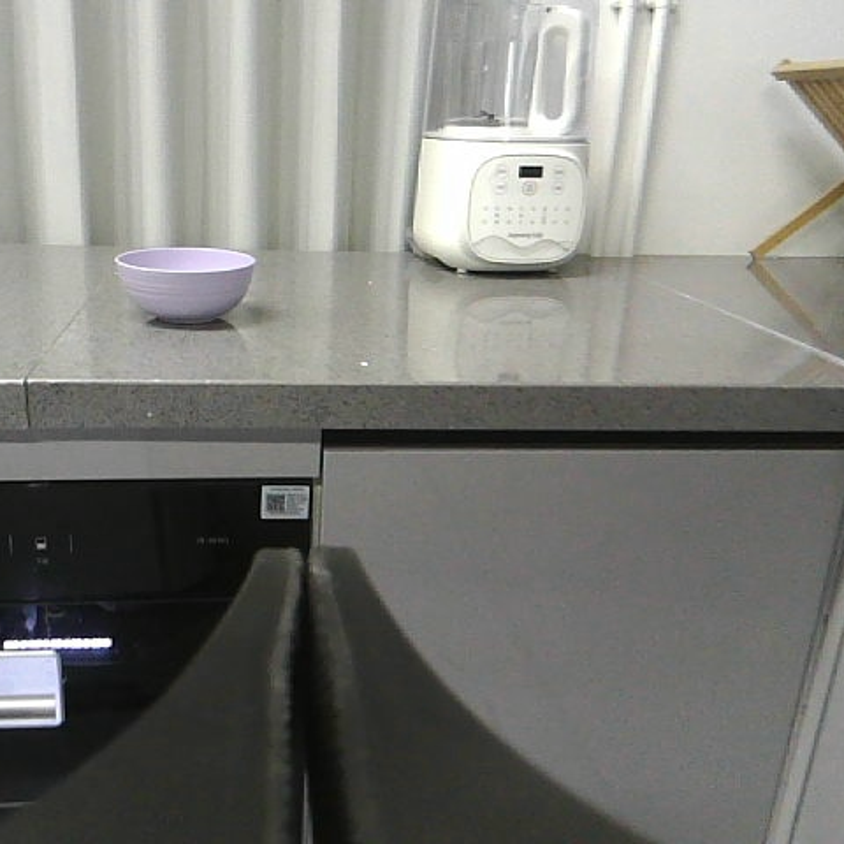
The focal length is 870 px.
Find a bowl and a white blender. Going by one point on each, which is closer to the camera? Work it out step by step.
Bowl: at (183, 283), depth: about 79.9 cm
White blender: at (507, 145), depth: about 107.9 cm
Compare the depths: 79.9 < 107.9
Closer: bowl
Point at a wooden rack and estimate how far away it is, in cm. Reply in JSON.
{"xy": [829, 120], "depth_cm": 119.2}
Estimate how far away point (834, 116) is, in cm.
117.6
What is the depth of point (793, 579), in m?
0.812
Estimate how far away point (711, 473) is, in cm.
75.6
